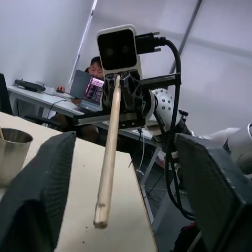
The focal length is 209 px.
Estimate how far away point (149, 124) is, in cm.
34.1
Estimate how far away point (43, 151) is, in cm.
7.9
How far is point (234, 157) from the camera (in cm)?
33.9
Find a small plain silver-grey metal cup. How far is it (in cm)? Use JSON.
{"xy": [7, 157], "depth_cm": 33.3}
